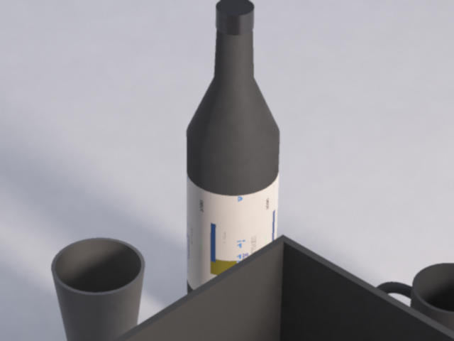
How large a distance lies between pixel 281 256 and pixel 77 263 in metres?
0.265

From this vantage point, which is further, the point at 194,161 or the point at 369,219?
the point at 369,219

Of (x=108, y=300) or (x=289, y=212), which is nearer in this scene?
(x=108, y=300)

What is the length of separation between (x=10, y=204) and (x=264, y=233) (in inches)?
12.57

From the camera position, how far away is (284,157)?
157.7cm

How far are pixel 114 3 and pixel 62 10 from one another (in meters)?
0.062

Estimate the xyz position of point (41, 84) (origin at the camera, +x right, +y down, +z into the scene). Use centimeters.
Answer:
(-20.0, -9.3, 169.0)

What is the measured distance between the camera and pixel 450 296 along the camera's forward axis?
4.309 feet

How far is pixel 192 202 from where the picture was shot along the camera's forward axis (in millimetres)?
1284

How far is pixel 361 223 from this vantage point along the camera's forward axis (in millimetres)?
1485

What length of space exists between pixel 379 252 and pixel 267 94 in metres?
0.295

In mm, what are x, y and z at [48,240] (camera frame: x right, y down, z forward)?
(-166, 65, 1457)

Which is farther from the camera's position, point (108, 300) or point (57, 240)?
point (57, 240)

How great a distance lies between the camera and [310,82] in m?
1.700

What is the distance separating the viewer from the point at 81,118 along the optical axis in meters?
1.634

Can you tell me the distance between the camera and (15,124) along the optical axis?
5.322 feet

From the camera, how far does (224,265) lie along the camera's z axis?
129.8 cm
